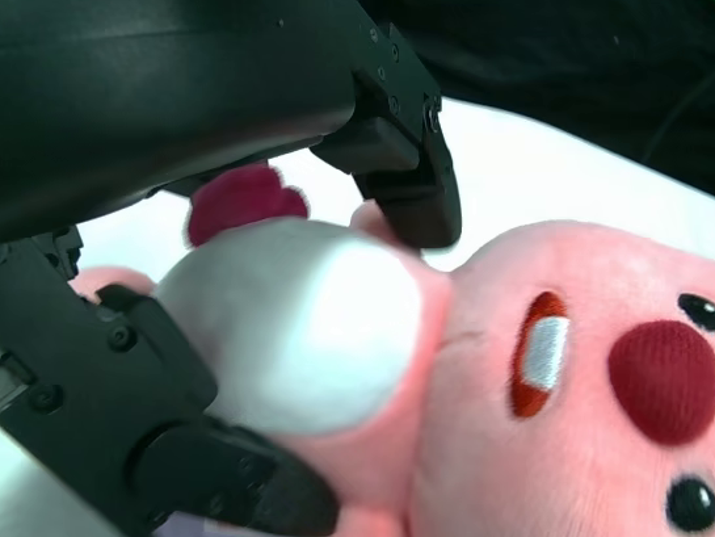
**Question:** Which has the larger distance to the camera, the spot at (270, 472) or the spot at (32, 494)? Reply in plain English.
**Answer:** Given the spot at (270, 472) and the spot at (32, 494), the farther one from the lens is the spot at (32, 494).

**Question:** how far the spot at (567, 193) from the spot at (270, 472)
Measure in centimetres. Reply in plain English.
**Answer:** The straight-line distance between the spot at (567, 193) and the spot at (270, 472) is 36.0 centimeters.

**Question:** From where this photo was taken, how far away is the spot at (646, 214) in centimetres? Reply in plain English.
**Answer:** The spot at (646, 214) has a depth from the camera of 40.5 centimeters.

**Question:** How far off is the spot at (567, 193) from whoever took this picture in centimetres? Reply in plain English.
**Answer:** The depth at the spot at (567, 193) is 39.3 centimeters.

